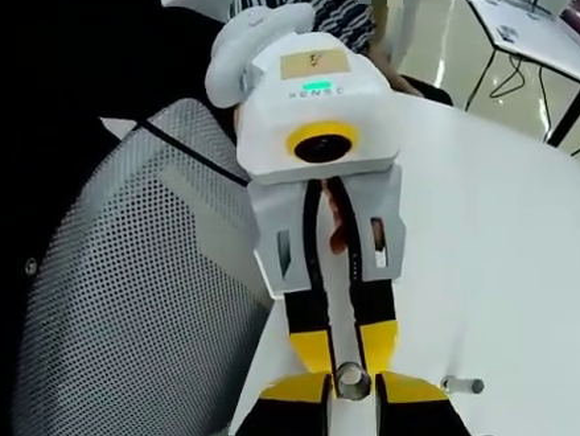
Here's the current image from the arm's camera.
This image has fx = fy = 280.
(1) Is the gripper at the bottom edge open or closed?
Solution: It is slightly open, with a small gap between its jaws.
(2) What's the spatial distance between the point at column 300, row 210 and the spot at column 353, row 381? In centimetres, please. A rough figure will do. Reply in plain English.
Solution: I'd say 9 centimetres.
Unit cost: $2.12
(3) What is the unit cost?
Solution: $2.12
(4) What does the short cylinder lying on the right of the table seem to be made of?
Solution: Shiny metal
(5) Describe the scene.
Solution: A white robotic gripper with black and yellow fingers reaches over a white table, meeting another pair of black and yellow jaws at the bottom edge around a small metal cylinder. A grey mesh object stands on the left, and a second small metal cylinder lies on the table to the right. Part of a person and another table are visible in the background.
